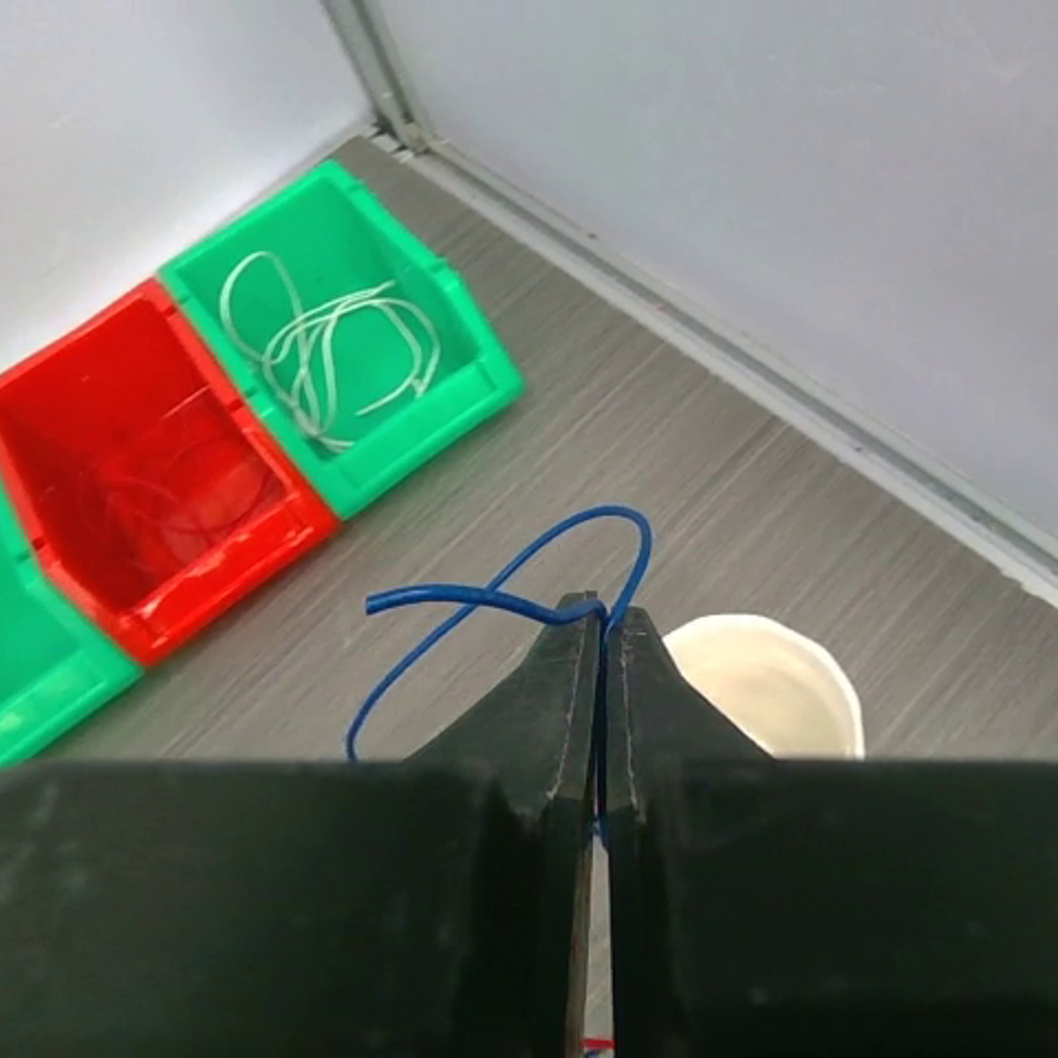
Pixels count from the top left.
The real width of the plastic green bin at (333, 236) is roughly 118 mm.
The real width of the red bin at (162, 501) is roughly 118 mm.
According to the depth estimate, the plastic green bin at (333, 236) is 518 mm from the camera.
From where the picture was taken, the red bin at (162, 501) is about 501 mm away.
